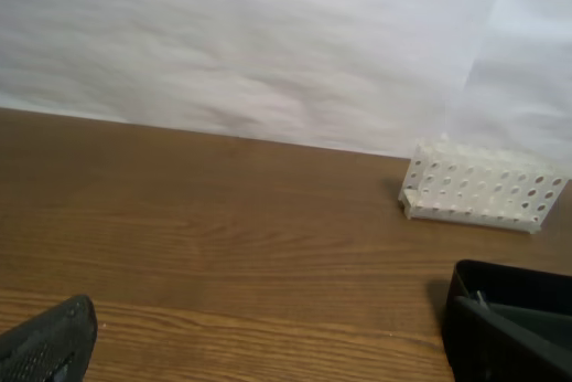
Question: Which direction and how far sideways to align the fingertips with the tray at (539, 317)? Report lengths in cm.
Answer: 25.1 to the right

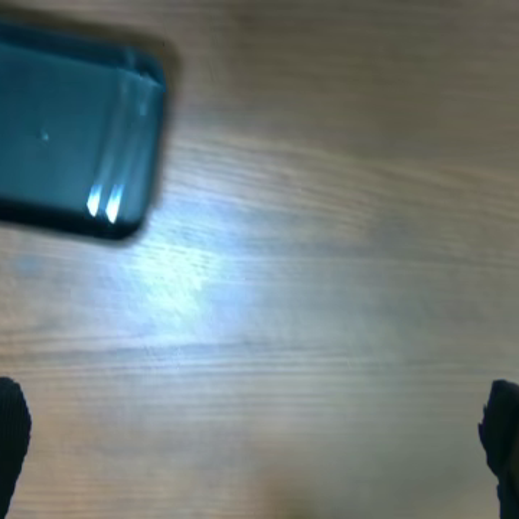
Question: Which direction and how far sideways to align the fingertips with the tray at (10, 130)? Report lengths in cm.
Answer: 18.1 to the left

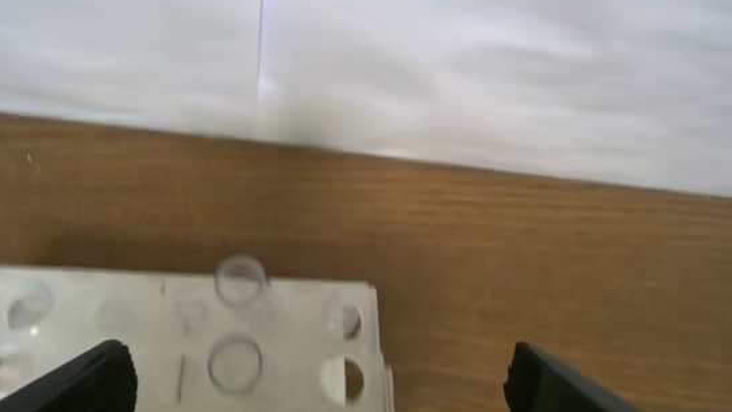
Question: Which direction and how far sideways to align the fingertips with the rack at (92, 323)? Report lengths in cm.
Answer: 8.5 to the left

